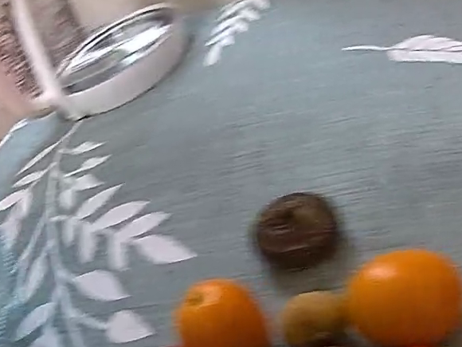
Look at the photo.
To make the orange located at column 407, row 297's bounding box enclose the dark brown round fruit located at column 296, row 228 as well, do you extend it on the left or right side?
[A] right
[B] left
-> B
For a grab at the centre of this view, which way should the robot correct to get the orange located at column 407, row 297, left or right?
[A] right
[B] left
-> A
